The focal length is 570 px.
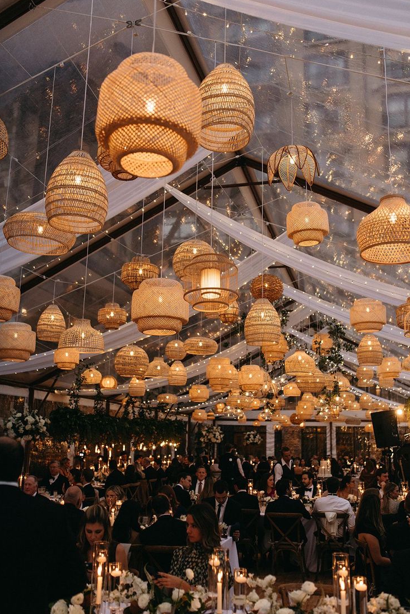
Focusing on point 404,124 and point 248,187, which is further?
point 248,187

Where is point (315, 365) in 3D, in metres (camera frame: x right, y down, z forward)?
(1.84, 0.98, 9.55)

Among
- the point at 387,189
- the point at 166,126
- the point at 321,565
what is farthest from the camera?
the point at 321,565

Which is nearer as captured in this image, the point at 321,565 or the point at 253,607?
the point at 253,607

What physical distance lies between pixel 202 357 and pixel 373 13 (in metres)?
15.2

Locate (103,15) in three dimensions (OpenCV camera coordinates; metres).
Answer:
(-1.01, -2.92, 5.71)

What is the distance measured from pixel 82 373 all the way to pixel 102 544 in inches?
429

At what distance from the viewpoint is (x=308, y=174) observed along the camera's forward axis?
5794 millimetres

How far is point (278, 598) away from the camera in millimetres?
3217

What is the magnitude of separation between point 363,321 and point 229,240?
4750 mm

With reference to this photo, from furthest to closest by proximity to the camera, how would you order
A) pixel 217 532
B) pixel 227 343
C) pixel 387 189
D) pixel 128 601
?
pixel 227 343 → pixel 387 189 → pixel 217 532 → pixel 128 601

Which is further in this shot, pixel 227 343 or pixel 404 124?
pixel 227 343

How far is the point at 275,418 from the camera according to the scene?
18393mm

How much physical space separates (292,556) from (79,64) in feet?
23.5

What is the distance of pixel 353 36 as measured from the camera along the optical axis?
10.7 feet

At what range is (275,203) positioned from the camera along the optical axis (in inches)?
386

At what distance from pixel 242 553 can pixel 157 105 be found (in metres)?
7.69

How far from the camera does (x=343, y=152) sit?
6.70 metres

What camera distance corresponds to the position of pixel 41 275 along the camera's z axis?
9818 mm

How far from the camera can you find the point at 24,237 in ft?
16.0

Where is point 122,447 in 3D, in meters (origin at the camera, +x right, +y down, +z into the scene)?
(-2.65, 4.54, 18.40)

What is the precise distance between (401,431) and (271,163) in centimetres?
1911

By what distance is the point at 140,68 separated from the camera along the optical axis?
227 centimetres
